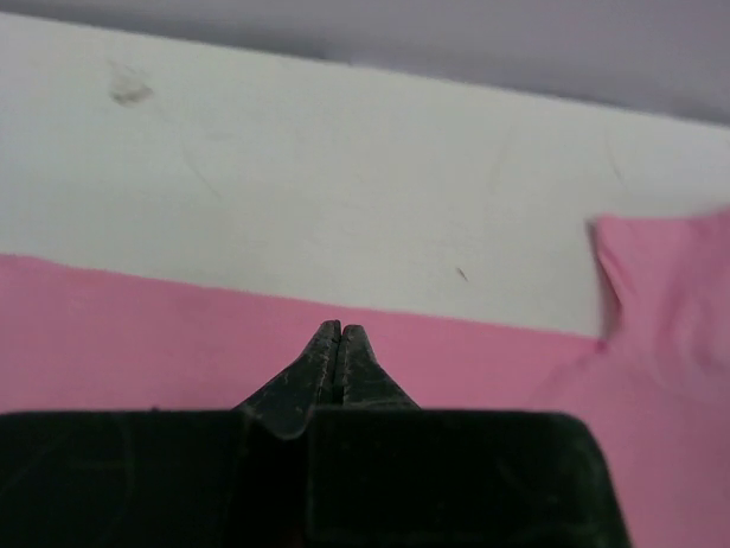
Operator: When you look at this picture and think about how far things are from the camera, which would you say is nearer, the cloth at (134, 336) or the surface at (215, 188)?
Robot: The cloth at (134, 336).
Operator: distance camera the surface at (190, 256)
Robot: 294 mm.
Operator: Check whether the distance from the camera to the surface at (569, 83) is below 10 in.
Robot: No.
